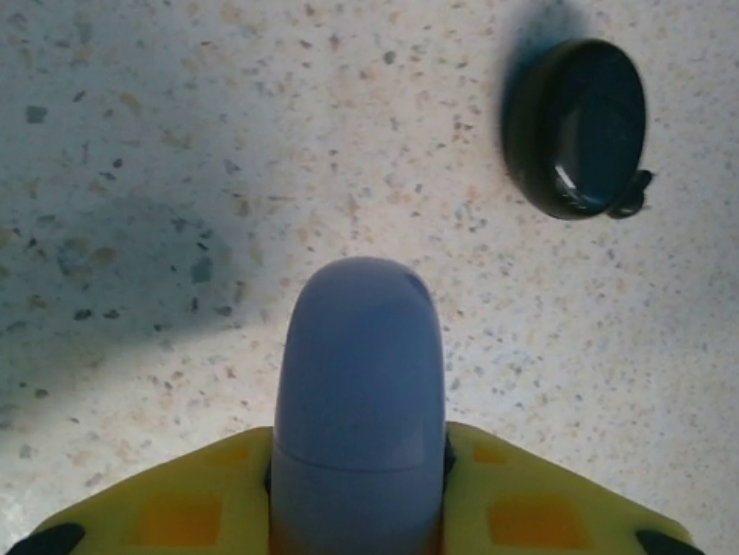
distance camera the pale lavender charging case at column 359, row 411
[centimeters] 6.4 centimeters.
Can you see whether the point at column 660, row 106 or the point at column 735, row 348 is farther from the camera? The point at column 735, row 348.
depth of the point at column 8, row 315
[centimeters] 9.2 centimeters.
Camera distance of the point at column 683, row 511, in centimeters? 31.1 centimeters.
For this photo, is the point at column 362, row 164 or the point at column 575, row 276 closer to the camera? The point at column 362, row 164.
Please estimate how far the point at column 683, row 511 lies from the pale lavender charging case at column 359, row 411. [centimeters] 31.1 centimeters.
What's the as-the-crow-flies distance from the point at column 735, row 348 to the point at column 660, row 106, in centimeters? 16.4 centimeters.
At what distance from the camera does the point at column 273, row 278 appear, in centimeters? 12.3 centimeters.
